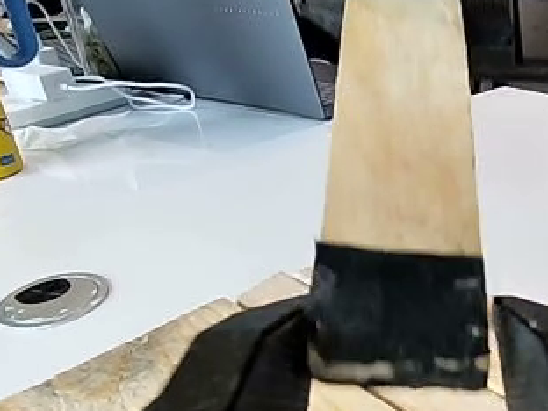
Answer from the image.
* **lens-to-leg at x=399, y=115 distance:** 108 millimeters
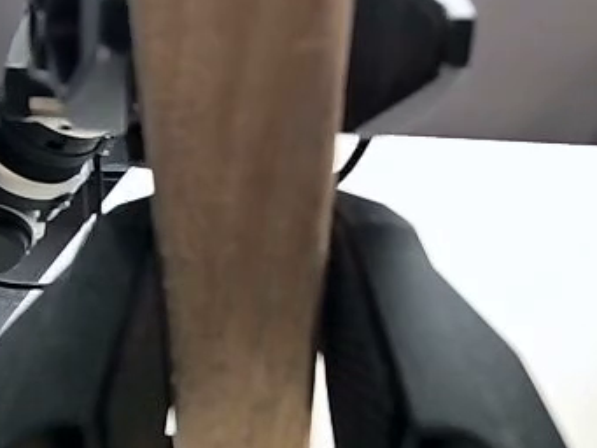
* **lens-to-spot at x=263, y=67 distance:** 62 millimeters
